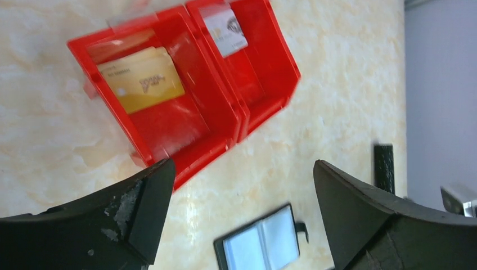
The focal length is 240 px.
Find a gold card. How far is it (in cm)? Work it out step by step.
Location: (143, 81)
Endpoints: (135, 61), (151, 105)
Span in the image = √((151 − 135)² + (105 − 61)²) = 47 px
Real span ≈ 5.6 cm
Distance = focal length × real span ÷ span in the image = 240 × 5.6 ÷ 47 = 28.6 cm
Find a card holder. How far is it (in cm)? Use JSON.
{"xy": [259, 247], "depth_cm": 38.7}
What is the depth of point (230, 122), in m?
0.303
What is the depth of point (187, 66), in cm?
30.0
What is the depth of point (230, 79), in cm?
28.1
